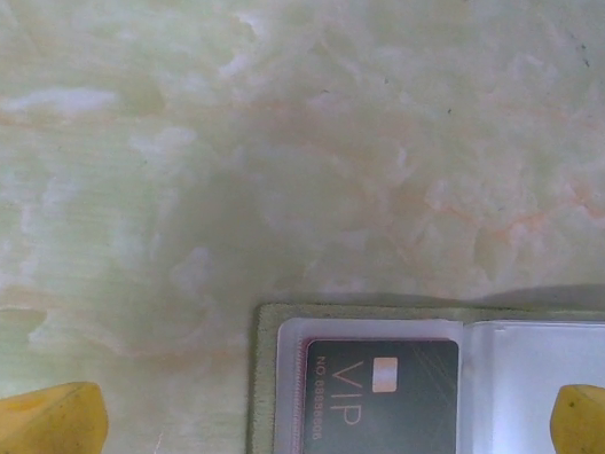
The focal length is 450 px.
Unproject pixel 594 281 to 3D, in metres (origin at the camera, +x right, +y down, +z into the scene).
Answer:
(0.126, 0.023, 0.187)

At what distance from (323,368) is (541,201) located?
0.116m

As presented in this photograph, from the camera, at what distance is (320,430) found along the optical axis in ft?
0.447

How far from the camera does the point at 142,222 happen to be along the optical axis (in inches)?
5.42

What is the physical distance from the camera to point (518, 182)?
18.0 cm

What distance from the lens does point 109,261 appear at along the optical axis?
13.4cm

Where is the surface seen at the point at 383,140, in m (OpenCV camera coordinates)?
(0.029, -0.031, 0.163)

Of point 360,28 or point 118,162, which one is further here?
point 360,28

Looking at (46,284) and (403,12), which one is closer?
(46,284)

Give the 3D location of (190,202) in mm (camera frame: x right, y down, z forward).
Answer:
(-35, -8, 142)

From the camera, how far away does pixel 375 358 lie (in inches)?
5.58

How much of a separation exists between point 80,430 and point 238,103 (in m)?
0.104

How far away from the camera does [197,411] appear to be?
0.452ft

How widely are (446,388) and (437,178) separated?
7.6 cm

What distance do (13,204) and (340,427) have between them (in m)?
0.115

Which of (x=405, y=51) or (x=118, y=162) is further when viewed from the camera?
(x=405, y=51)

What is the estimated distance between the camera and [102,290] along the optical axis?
0.133 m

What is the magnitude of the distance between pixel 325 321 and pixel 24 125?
0.352 ft

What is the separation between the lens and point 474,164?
6.85 inches

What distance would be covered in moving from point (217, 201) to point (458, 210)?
3.57 inches

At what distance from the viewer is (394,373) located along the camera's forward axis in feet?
0.469
